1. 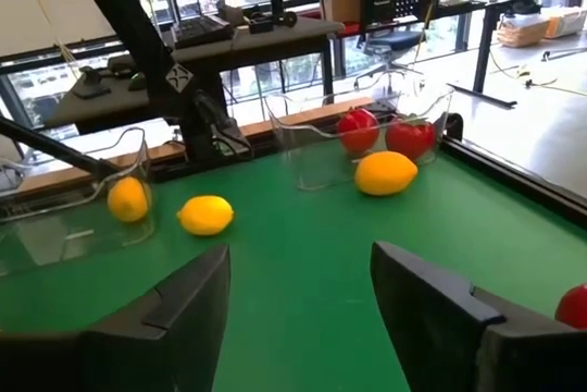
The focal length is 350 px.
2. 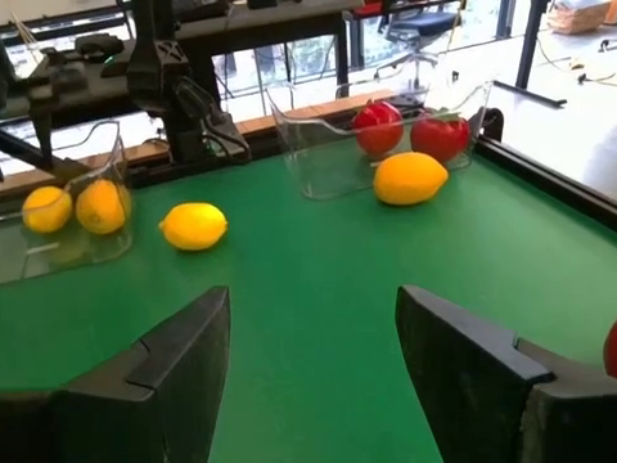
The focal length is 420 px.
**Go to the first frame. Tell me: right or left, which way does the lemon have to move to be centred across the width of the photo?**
Left.

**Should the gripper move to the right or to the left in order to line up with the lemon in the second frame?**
Left.

